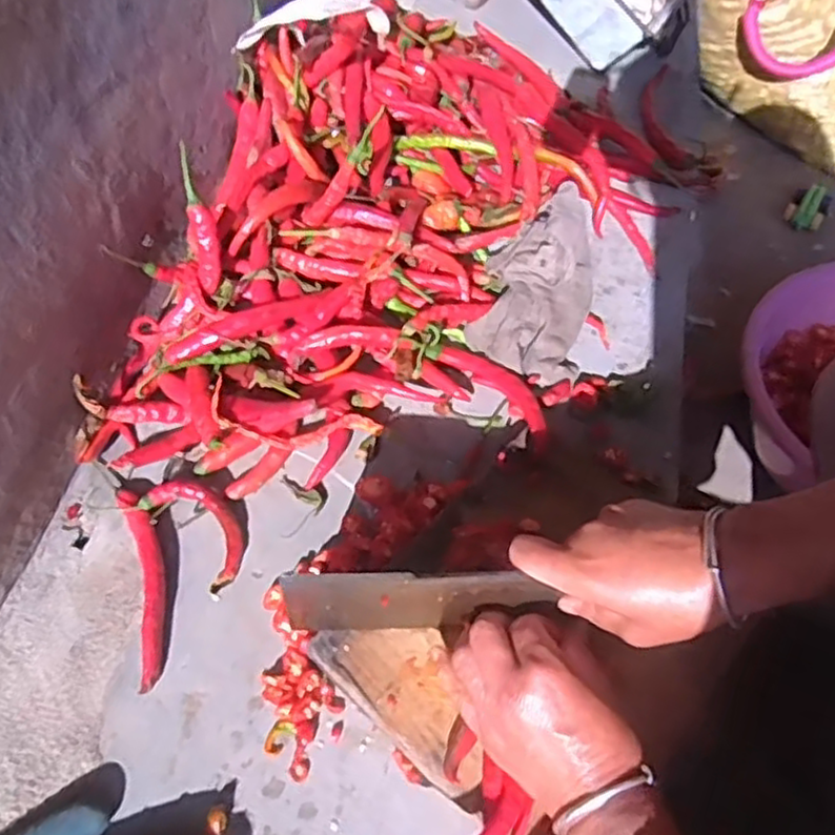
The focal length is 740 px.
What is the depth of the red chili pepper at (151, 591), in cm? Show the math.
Edges: (127, 489), (152, 689)
Real size ~ 14.0 cm
Size in pixels = sqrt((152 - 127)**2 + (689 - 489)**2) = 202 px
Distance from the camera = focal length * real size / size in pixels = 740 * 14.0 / 202 = 51.3 cm
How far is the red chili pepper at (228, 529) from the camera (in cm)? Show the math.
Edges: (155, 485), (234, 579)
Real size ~ 8.9 cm
Size in pixels = sqrt((234 - 155)**2 + (579 - 485)**2) = 123 px
Distance from the camera = focal length * real size / size in pixels = 740 * 8.9 / 123 = 53.5 cm
